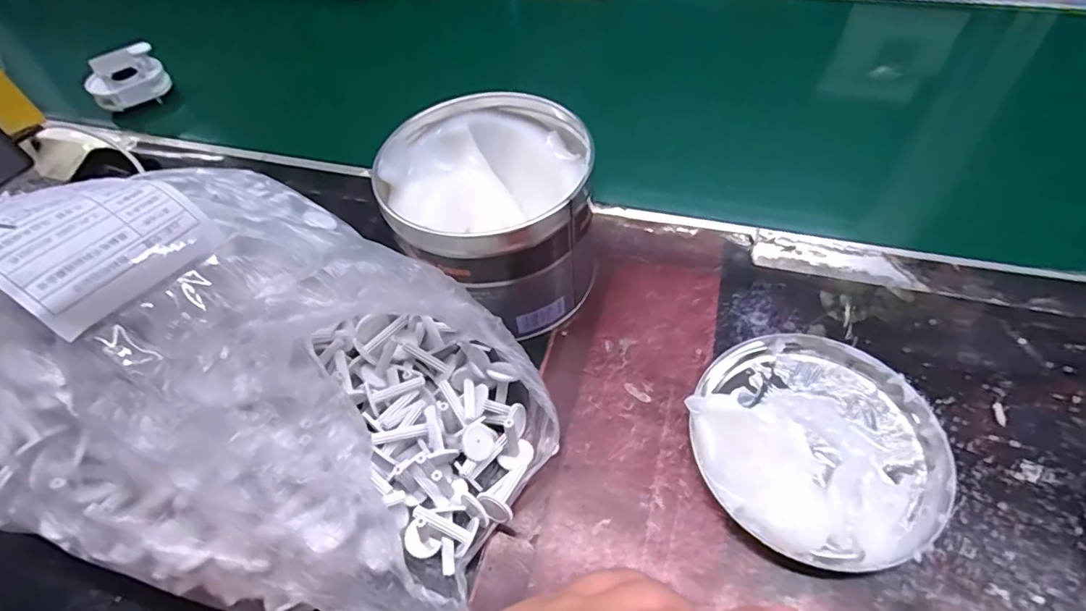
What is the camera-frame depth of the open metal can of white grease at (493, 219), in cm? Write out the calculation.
Opposite edges: (517, 92), (517, 339)
Physical size across the line of sight ~ 16.0 cm
Size in pixels = 339 - 92 = 247 px
Focal length ~ 530 px
Depth = focal length * physical size / size in pixels = 530 * 16.0 / 247 = 34.3 cm
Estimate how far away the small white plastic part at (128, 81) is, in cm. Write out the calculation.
Opposite edges: (87, 92), (163, 66)
Physical size across the line of sight ~ 8.2 cm
Size in pixels = sqrt((163 - 87)**2 + (92 - 66)**2) = 80 px
Depth = focal length * physical size / size in pixels = 530 * 8.2 / 80 = 54.3 cm
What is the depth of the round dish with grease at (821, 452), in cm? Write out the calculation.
Opposite edges: (691, 449), (952, 451)
Physical size across the line of sight ~ 14.1 cm
Size in pixels = sqrt((952 - 691)**2 + (451 - 449)**2) = 261 px
Depth = focal length * physical size / size in pixels = 530 * 14.1 / 261 = 28.6 cm
